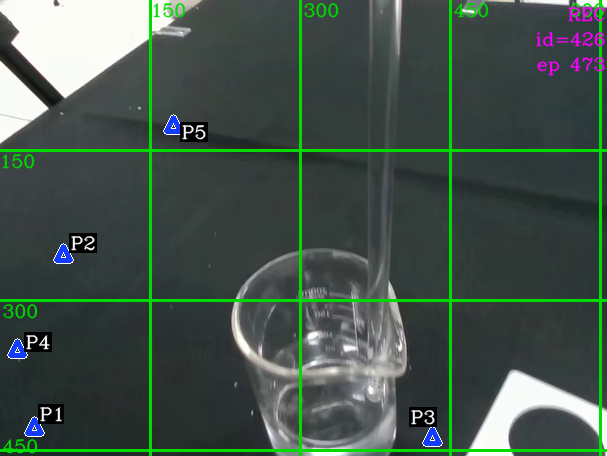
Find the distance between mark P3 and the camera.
I'd say 29.2 centimeters.
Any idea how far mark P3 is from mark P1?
It comes to 21.5 centimeters.
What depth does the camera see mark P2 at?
42.5 centimeters from the camera.
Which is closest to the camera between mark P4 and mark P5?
Mark P4, I think.
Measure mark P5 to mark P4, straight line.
My estimate is 25.2 centimeters.
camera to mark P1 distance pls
The camera is 32.2 centimeters from mark P1.
